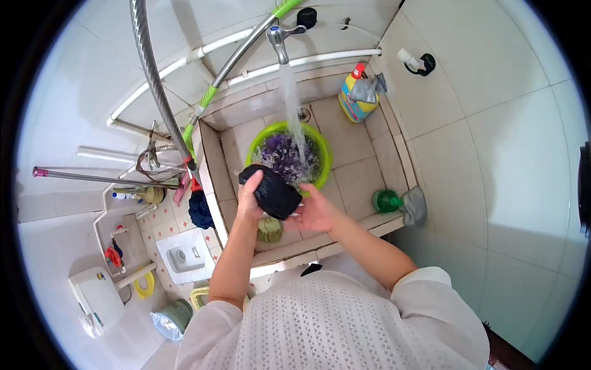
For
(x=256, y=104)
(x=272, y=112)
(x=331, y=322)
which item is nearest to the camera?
(x=331, y=322)

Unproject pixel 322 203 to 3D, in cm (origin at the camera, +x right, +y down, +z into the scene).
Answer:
(3.7, 2.8, 40.7)

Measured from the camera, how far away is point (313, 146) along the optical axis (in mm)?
619

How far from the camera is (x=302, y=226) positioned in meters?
0.440

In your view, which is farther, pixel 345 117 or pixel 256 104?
pixel 345 117

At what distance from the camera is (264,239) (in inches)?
27.64

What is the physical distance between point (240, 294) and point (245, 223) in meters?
0.154

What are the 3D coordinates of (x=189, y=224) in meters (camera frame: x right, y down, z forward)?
(-0.826, 0.244, 1.146)

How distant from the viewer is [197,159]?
539 millimetres

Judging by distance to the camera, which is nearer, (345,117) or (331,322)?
(331,322)

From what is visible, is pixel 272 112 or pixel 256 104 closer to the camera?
pixel 256 104

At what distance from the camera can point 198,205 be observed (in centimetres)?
85.3

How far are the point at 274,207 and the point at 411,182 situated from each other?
1.512 ft

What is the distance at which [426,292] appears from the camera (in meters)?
0.204

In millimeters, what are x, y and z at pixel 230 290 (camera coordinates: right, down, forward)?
(-152, 201, 322)

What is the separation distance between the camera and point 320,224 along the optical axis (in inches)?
16.37

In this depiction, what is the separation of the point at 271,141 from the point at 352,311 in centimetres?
55.8

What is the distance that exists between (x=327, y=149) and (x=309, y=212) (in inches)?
11.30

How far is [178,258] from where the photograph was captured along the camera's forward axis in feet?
4.211

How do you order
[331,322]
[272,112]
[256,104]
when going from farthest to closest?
[272,112] → [256,104] → [331,322]

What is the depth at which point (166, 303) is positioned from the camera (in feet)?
3.657

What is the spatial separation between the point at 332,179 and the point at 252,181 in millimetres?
444

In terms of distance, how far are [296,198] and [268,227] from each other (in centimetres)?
33.4
